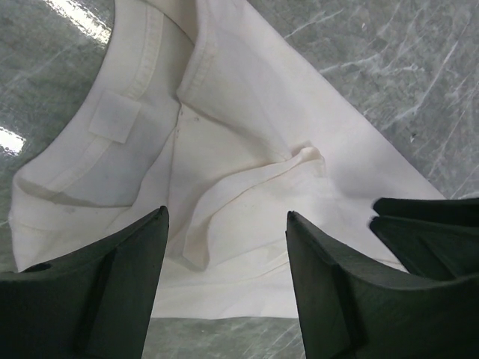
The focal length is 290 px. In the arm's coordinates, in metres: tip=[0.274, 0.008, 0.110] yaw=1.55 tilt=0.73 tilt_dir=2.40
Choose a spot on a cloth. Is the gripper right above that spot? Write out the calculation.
Cloth: pixel (205, 120)
Where the gripper would land: (167, 165)
Error right in the picture: about 0.032 m
Error up in the picture: about 0.033 m
Picture right, in the arm's axes = (cos(yaw), sin(yaw)) = (cos(1.55), sin(1.55)) = (0.021, 1.000)
Picture up, in the arm's axes = (-sin(yaw), cos(yaw)) = (-1.000, 0.021)
Move = error right * picture right + error up * picture up = 0.032 * (0.021, 1.000) + 0.033 * (-1.000, 0.021) = (-0.032, 0.033) m
Target = tip + move = (0.274, 0.008) + (-0.032, 0.033) = (0.242, 0.041) m
Distance to move = sqrt((-0.032)^2 + 0.033^2) = 0.046 m
Lined up (within 0.02 m)? 0.046 >= 0.02, so no
